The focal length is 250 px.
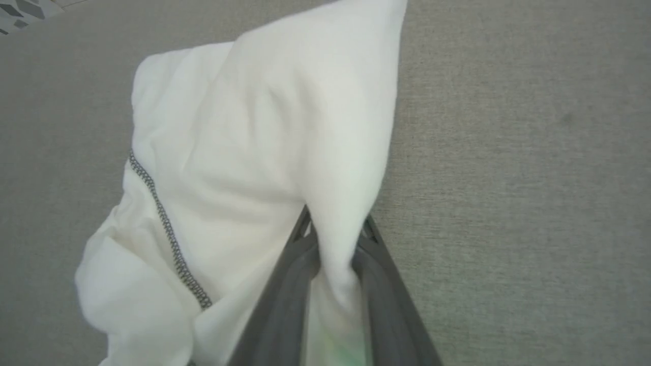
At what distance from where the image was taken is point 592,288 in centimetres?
10.7

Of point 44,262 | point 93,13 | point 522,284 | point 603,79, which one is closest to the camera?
point 522,284

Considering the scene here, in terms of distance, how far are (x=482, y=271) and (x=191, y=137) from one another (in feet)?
0.496

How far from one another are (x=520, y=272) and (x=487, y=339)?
0.034 metres

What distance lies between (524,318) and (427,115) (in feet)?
0.363

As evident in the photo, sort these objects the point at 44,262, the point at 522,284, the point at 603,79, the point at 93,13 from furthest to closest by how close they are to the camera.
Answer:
the point at 93,13 → the point at 44,262 → the point at 603,79 → the point at 522,284

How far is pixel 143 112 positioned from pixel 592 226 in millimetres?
236

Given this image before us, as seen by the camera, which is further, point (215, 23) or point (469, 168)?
point (215, 23)

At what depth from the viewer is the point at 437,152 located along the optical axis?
13.7cm

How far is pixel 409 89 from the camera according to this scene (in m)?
0.153

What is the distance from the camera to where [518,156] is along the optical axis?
12.9cm

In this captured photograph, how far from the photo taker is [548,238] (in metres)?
0.116

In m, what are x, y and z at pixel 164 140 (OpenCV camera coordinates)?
(-0.081, -0.021, 0.126)

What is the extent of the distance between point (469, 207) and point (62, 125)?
33.5 cm

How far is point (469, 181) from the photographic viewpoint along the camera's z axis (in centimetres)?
12.9

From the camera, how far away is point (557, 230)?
0.380 feet

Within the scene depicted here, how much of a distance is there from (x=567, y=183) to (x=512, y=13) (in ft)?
0.387

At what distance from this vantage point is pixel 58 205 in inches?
7.52

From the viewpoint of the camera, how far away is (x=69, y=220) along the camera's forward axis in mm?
184

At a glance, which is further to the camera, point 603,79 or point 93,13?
point 93,13

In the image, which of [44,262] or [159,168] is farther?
[44,262]

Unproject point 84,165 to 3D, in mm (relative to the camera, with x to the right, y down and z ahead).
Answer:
(-195, -13, 196)

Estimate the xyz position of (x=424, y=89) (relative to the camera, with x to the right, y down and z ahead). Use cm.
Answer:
(6.1, -5.6, 15.1)
